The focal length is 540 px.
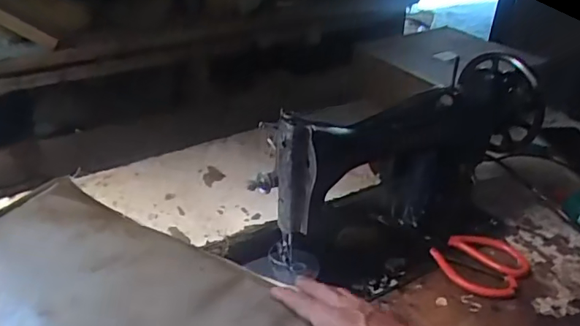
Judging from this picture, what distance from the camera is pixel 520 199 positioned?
786 mm

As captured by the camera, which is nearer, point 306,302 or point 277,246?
point 306,302

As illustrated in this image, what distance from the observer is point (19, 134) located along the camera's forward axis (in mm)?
865

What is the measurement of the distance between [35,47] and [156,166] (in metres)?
0.239

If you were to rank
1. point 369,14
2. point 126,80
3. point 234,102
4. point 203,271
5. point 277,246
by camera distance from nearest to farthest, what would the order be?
1. point 203,271
2. point 277,246
3. point 126,80
4. point 234,102
5. point 369,14

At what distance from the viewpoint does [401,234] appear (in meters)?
0.711

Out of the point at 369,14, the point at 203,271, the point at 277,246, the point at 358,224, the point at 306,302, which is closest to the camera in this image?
the point at 306,302

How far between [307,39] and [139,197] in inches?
23.04

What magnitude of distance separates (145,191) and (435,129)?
0.406m

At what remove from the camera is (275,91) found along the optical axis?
1116mm

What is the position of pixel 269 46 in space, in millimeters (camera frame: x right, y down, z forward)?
(-41, -240, 1110)

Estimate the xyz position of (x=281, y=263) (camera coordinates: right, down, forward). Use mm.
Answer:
(-10, 120, 645)

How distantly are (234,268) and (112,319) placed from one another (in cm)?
14.3

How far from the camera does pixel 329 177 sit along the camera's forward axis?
22.69 inches

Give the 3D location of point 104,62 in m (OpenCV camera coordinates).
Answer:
(-0.293, -0.159, 0.853)

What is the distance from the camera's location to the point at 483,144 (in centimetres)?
68.5

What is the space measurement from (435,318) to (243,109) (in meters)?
0.629

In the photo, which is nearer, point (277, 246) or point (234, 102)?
point (277, 246)

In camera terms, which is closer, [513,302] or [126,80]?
[513,302]

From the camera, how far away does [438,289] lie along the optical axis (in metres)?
0.620

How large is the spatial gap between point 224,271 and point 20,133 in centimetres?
47.7

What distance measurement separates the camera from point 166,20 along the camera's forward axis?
0.907m

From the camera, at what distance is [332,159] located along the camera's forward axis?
0.561 meters
